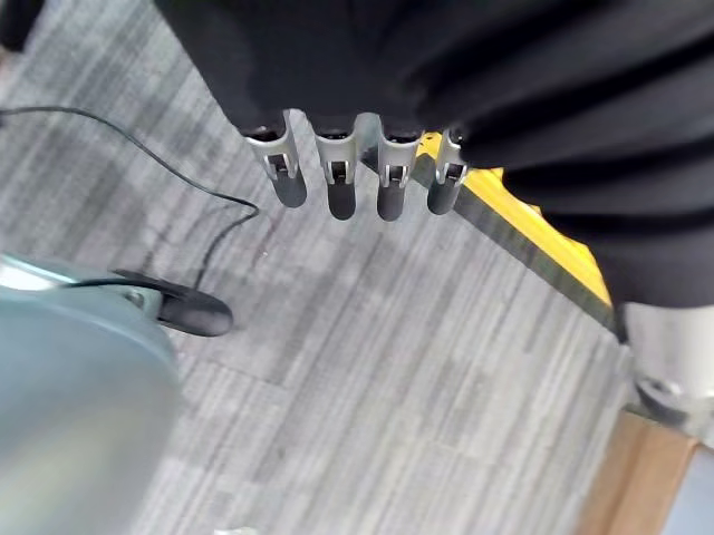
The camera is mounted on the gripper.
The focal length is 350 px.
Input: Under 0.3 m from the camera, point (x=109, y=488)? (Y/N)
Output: Y
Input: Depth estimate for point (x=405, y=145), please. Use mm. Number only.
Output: 140
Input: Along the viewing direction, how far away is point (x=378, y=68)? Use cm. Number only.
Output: 6.2
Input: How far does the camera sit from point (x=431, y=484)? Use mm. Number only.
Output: 751
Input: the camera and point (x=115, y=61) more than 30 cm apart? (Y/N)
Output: Y
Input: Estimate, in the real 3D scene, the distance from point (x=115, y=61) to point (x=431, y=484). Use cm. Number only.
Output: 94.0
